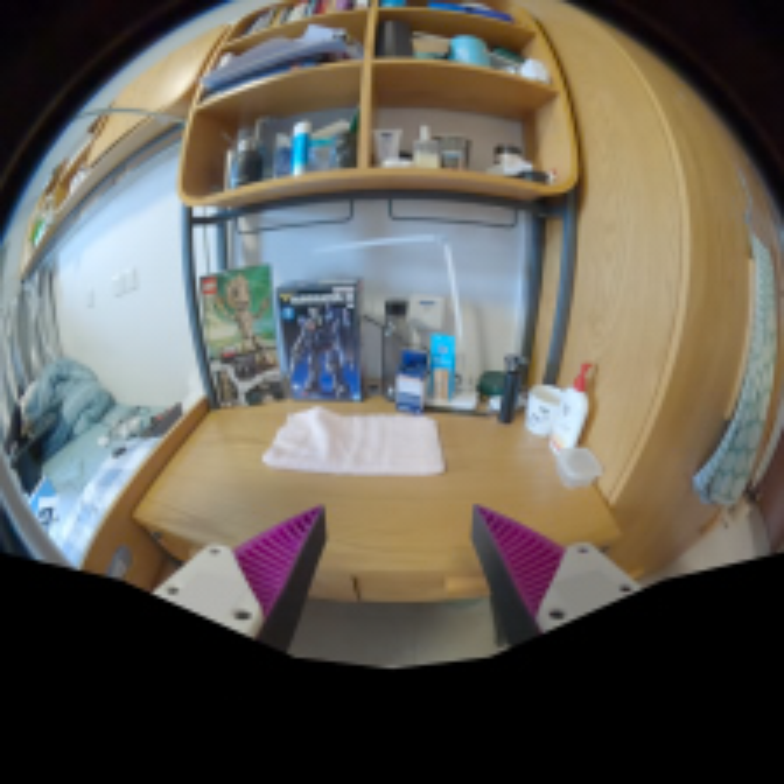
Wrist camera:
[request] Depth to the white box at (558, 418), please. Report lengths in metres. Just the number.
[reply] 0.576
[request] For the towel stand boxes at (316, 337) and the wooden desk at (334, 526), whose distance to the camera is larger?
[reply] towel stand boxes
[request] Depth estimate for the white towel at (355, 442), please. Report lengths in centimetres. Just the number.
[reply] 62.4
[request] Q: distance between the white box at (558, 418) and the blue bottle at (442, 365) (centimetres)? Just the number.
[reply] 29.4
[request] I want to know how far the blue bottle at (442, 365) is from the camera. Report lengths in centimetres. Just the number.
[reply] 71.7
